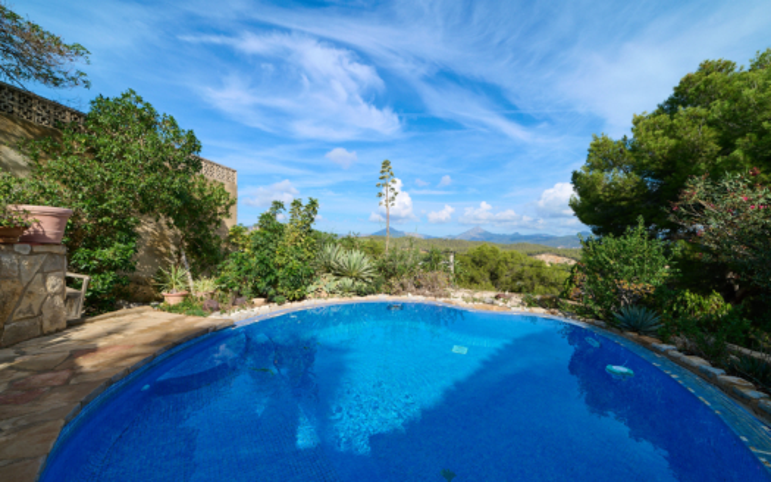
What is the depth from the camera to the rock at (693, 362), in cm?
405.9
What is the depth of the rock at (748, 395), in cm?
318.8
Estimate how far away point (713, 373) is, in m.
3.75
